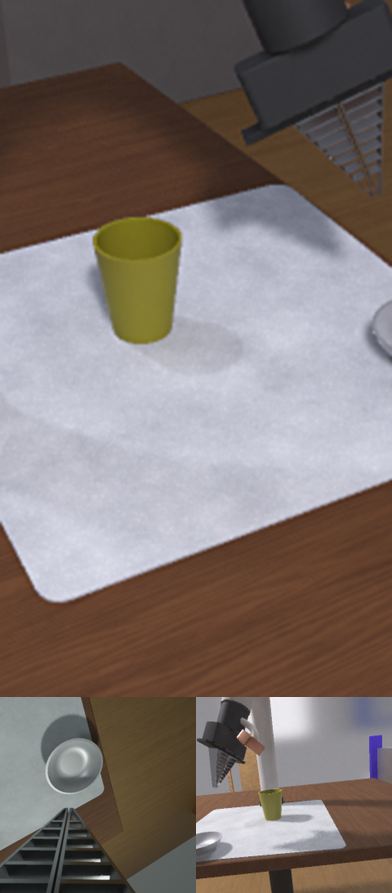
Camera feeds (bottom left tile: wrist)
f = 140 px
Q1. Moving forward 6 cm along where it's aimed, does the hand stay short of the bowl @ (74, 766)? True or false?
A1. True.

